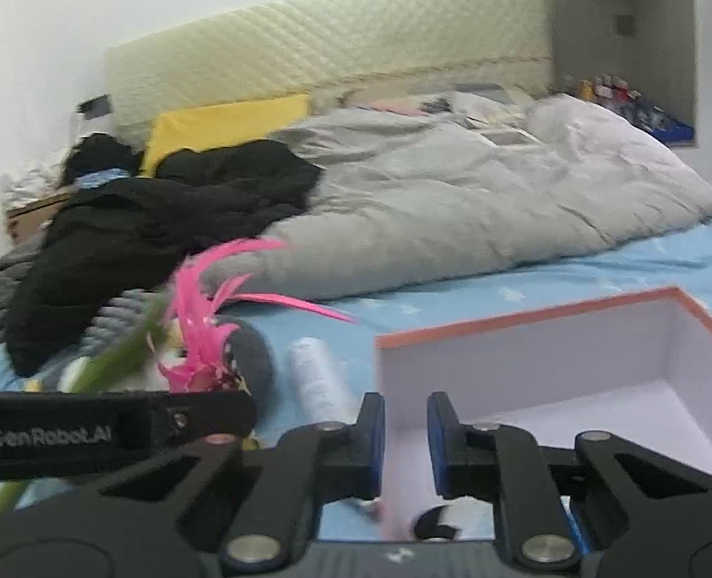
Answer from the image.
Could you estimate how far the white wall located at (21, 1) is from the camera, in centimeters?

164.1cm

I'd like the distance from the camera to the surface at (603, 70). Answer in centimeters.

176.1cm

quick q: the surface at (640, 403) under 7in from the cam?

nope

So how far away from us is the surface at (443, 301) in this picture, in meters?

0.680m

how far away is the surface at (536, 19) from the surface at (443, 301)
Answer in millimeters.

1578mm

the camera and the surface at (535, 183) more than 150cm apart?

nope

